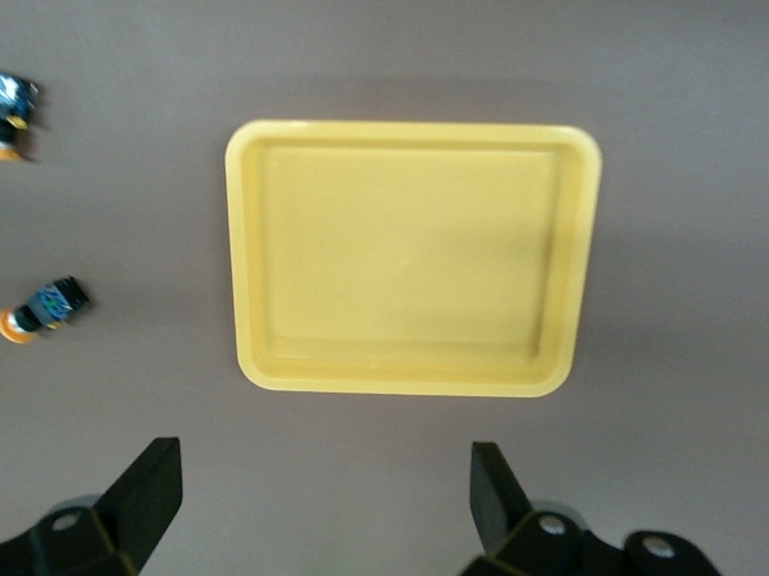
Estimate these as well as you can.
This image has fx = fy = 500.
The forward offset of the yellow tray @ column 410, row 256 from the gripper's fingertips along the gripper's axis is 33 centimeters.
Centering the tool tip on the yellow tray @ column 410, row 256 calls for a sideways translation of 6 centimeters to the right.
Looking through the wrist camera, the vertical separation between the gripper's forward line and the yellow tray @ column 410, row 256 is 4 centimeters up.
